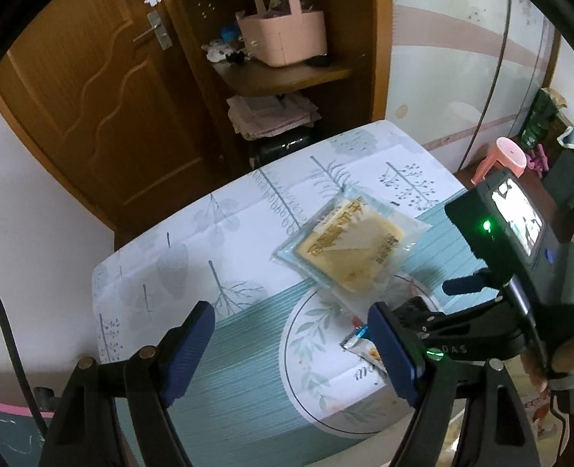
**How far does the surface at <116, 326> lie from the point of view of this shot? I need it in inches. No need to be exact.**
11 in

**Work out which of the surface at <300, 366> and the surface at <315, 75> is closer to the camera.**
the surface at <300, 366>

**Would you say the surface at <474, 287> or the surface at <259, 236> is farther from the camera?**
the surface at <259, 236>

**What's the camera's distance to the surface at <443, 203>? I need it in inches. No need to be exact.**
12 in

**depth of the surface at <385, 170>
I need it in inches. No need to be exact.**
14 in

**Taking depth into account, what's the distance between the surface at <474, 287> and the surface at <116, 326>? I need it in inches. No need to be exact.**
19 in

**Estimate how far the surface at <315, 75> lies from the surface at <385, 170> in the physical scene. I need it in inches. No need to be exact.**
13 in

